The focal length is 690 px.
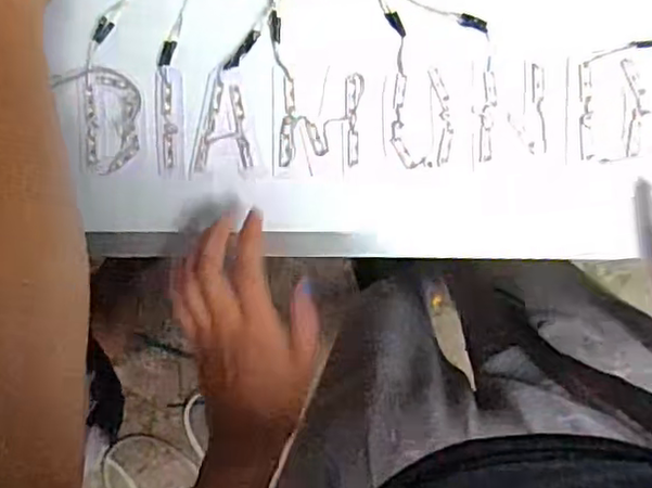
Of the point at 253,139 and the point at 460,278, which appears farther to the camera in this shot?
the point at 460,278

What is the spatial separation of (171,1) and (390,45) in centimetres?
16.2

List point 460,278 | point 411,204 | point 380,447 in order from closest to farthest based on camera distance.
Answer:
point 380,447
point 411,204
point 460,278

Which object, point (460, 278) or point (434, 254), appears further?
point (460, 278)

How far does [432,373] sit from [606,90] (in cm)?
23.6

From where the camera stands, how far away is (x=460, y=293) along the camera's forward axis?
0.621 metres

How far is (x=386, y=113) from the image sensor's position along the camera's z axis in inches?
19.40

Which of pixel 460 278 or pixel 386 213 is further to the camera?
pixel 460 278

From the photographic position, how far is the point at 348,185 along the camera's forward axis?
0.503m

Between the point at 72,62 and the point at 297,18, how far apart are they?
17.2 cm

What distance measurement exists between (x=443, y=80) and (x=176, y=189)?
0.684 feet

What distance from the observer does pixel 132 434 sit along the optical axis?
141.9 centimetres

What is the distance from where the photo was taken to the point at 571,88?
485mm

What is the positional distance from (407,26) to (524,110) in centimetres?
10.0

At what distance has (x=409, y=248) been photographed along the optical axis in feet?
1.649

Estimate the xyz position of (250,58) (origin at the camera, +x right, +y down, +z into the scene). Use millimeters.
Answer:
(-55, -135, 491)

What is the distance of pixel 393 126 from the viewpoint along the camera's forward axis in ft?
1.621

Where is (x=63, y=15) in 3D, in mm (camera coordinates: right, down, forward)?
(-197, -171, 492)

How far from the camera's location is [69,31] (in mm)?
493

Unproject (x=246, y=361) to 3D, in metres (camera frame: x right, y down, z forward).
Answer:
(-0.051, 0.075, 0.449)

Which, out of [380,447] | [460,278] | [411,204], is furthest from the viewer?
[460,278]

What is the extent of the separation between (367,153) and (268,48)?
0.341 feet

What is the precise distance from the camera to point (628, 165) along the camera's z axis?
49.2cm
